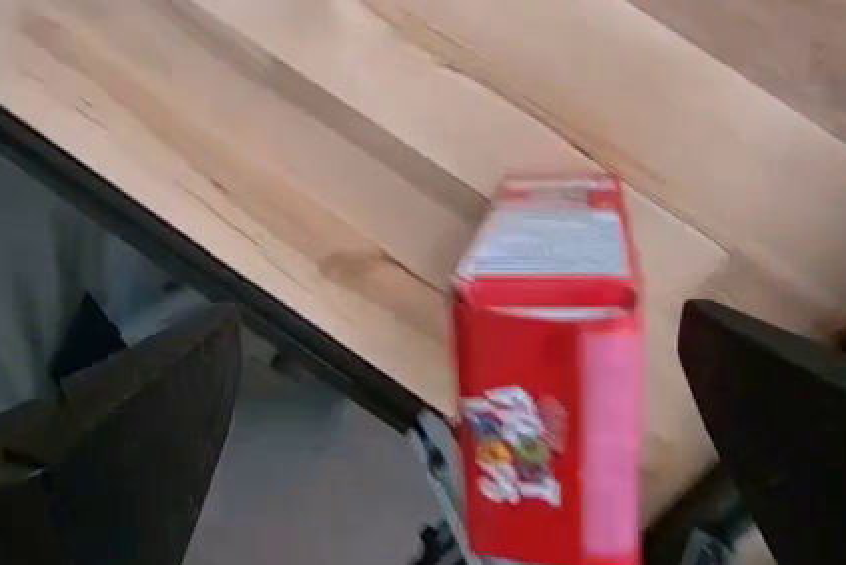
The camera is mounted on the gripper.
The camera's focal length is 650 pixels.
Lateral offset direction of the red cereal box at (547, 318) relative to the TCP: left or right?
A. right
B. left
A

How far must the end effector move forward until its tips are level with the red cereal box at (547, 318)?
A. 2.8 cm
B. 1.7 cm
A

